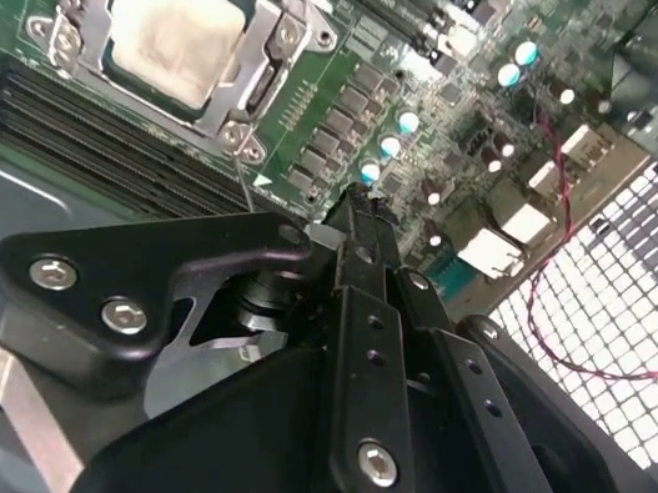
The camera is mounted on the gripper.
is the camera less than 5 inches away from the point at <531, 101>
True or false? false
is the camera less than 15 inches away from the point at <407, 25>
True or false? true
is the camera less than 5.1 inches away from the point at <421, 53>
True or false? false
is the camera less than 5 inches away from the point at <76, 365>
True or false? true
is the camera less than 2.9 inches away from the point at <644, 328>
True or false? false
is the camera less than 4.6 inches away from the point at <521, 227>
True or false? false
Can you measure the point at <521, 227> to the point at <531, 101> (inches)? Round it. Answer in a sentence. It's about 2 inches.
If you stretched a string from the point at <421, 53> straight to the point at <16, 436>, how long would it be (inches)? Round it. Tell me briefly. Straight line: 7 inches.
